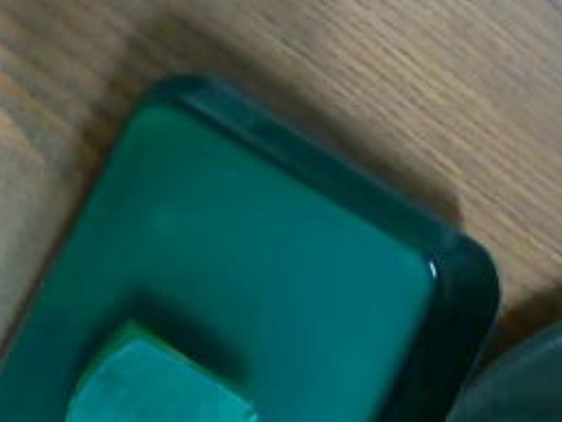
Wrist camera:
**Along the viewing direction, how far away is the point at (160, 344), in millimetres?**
Its depth is about 281 mm.

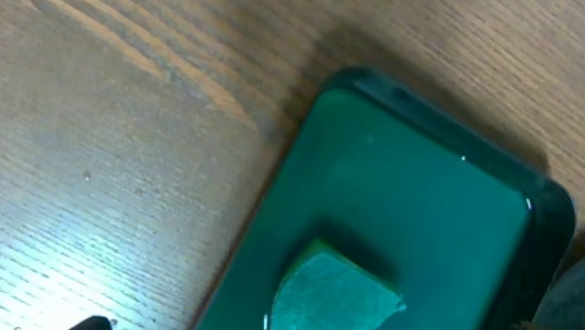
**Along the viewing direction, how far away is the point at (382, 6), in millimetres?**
Its depth is about 317 mm.

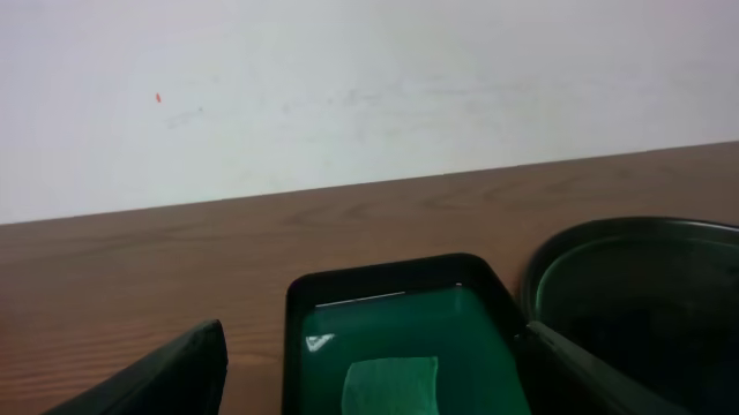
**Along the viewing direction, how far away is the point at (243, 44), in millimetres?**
Its depth is about 508 mm.

